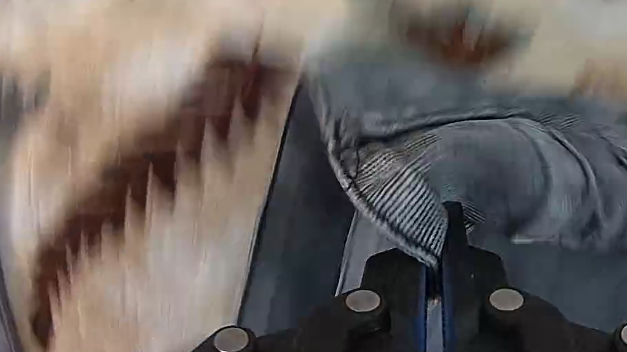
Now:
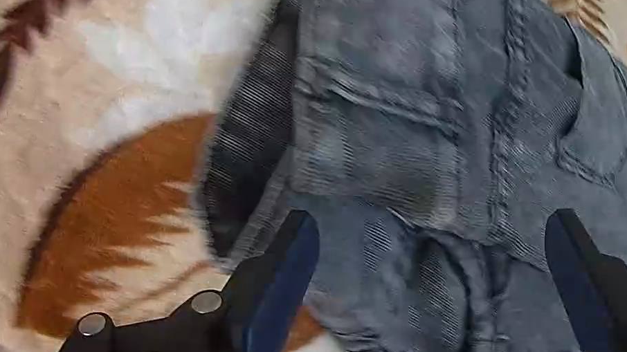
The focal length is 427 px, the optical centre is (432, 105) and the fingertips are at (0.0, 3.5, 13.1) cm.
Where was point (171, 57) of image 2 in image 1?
[176, 293]
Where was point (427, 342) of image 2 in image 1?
out of view
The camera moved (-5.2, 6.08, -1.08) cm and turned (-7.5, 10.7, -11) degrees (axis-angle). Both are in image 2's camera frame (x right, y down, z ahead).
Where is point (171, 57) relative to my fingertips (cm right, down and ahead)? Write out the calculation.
Same point in image 1: (176, 293)
Lens distortion: too large to triangulate
Depth by eye: about 15.1 cm
Right of the camera: about -10.8 cm
Down from the camera: about -2.0 cm
From the fingertips = (right, down, depth) - fingertips = (-10.8, -2.0, 15.1) - (0.0, 3.5, 13.1) = (-10.8, -5.5, 2.0) cm
Between the fingers? no
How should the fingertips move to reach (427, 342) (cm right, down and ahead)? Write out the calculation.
Same point in image 1: out of view, so can't triangulate
Depth by eye: about 16.4 cm
Right of the camera: about -0.2 cm
Down from the camera: about 10.3 cm
From the fingertips = (right, down, depth) - fingertips = (-0.2, 10.3, 16.4) - (0.0, 3.5, 13.1) = (-0.2, 6.8, 3.3) cm
Between the fingers? no
